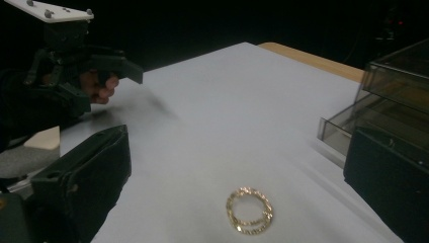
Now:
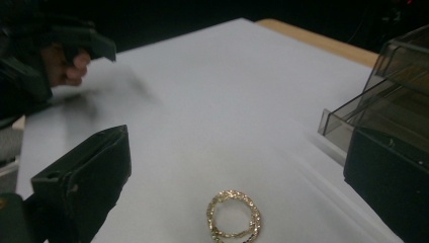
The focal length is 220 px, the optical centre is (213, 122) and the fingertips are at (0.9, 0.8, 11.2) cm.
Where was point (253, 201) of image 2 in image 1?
[265, 195]
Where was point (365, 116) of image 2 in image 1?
[358, 124]
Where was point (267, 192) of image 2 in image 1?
[277, 189]
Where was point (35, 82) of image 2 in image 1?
[83, 101]
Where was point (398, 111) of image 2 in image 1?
[387, 121]
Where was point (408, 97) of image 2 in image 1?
[394, 109]
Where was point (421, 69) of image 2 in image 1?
[402, 85]
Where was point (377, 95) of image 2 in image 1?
[366, 107]
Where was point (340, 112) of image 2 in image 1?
[335, 120]
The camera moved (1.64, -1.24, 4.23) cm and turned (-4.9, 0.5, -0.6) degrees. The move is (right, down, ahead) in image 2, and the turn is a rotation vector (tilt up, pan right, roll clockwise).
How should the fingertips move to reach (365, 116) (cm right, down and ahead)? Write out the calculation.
Same point in image 1: (358, 124)
Lens distortion: small
With the camera's turn undone = (358, 124) rotated by (4.9, -0.5, 0.6) degrees = (356, 107)
Shift in x = 356 - 365 = -9 px, too small to triangulate
Depth by eye ≈ 23.6 cm
Right of the camera ≈ 16.5 cm
Down from the camera ≈ -0.6 cm
Offset = (right, down, depth) - fingertips = (16.5, -0.6, 23.6) - (0.9, 0.8, 11.2) = (15.6, -1.4, 12.4) cm
Between the fingers? no
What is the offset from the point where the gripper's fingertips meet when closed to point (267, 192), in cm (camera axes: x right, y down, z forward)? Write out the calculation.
Same point in image 1: (277, 189)
Lens distortion: small
With the camera's turn undone = (277, 189) rotated by (4.9, -0.5, 0.6) degrees = (273, 169)
Shift in y = 169 - 192 = -23 px
Pixels from centre = 169 - 122 = 47 px
Depth = (focal length × move down - pixels from centre × move ahead) / shift = (220 × (-1.24) - 47 × 4.23) / (-23) = (-272.8 - 198.81) / (-23) = -471.61 / (-23) = 20.5 cm
Right of the camera = (x - centre x) × depth / focal length = (267 - 213) × 20.5 / 220 = 5.0 cm
Down from the camera = (y - centre y) × depth / focal length = (192 - 122) × 20.5 / 220 = 6.5 cm
Offset = (right, down, depth) - fingertips = (5.0, 6.5, 20.5) - (0.9, 0.8, 11.2) = (4.1, 5.7, 9.3) cm
Between the fingers? no
